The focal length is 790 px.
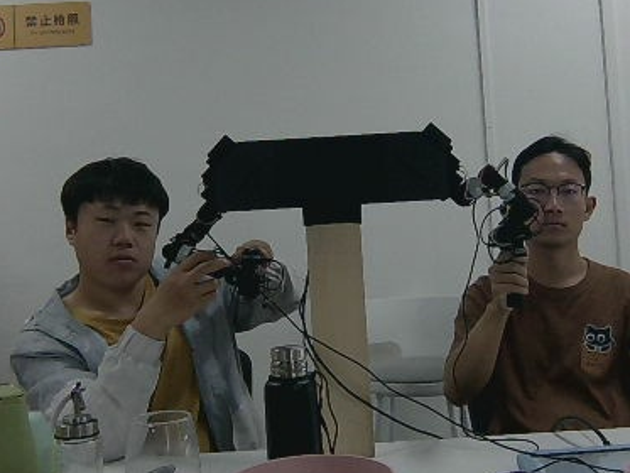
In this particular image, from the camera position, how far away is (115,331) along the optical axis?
1585 millimetres

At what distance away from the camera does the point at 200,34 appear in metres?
2.654

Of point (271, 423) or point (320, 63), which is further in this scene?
point (320, 63)

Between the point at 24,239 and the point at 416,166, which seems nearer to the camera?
the point at 416,166

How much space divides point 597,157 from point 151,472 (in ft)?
7.242

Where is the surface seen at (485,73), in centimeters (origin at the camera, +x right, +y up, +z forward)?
(57.8, 55.3, 263.6)

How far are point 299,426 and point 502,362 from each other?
2.879 ft

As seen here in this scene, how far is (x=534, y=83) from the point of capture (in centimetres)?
263.7

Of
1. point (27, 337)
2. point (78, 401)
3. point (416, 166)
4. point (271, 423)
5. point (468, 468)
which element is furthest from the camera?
point (27, 337)

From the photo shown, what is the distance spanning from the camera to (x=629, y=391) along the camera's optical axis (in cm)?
172.2

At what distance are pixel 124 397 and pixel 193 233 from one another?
1.005ft

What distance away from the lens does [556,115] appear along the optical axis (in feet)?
8.644

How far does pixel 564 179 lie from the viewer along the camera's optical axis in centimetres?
171.1

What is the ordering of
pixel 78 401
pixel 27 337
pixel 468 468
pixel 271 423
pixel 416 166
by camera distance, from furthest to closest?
pixel 27 337
pixel 416 166
pixel 468 468
pixel 271 423
pixel 78 401

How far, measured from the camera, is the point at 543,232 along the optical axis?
68.18 inches

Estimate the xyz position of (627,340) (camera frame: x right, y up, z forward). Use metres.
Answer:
(0.691, -0.230, 1.727)

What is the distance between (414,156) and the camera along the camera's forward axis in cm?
131.9

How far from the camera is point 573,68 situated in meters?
2.635

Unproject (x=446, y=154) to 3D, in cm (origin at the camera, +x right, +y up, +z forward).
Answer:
(22.3, 13.9, 132.0)

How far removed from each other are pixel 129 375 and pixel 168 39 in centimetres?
159.5

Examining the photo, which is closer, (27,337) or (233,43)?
(27,337)

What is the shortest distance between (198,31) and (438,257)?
43.91 inches

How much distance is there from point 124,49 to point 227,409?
5.034 ft
